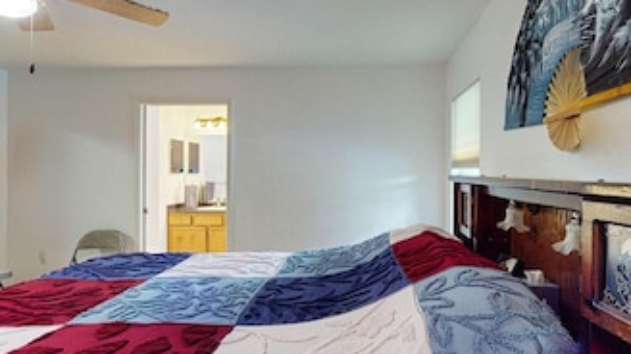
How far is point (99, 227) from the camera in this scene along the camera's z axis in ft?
14.8

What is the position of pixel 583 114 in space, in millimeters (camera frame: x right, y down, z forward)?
(794, -186, 1286)

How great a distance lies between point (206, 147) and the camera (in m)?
6.43

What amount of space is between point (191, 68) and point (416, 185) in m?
2.31

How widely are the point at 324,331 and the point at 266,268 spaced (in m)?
0.91

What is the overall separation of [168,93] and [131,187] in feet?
3.15

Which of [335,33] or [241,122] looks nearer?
[335,33]

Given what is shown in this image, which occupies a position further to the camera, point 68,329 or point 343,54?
point 343,54

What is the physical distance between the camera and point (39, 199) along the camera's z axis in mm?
4629

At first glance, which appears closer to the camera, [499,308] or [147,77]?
[499,308]

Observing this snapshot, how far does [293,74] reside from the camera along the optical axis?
4175mm

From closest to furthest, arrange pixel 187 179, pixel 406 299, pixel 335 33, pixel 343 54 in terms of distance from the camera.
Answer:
pixel 406 299
pixel 335 33
pixel 343 54
pixel 187 179

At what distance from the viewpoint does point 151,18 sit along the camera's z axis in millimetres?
2087

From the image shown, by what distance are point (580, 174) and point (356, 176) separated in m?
2.83

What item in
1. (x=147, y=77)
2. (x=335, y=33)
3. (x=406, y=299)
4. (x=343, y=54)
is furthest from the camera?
(x=147, y=77)

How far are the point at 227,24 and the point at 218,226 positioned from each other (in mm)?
3133

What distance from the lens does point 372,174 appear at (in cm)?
410

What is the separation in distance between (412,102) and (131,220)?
2.84 m

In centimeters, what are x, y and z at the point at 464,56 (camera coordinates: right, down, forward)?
(106, -85, 311)

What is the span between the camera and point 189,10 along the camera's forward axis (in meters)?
2.67

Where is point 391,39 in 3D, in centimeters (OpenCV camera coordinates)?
(55, -98, 318)

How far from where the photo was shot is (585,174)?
1282mm

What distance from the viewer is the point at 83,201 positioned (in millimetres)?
4549
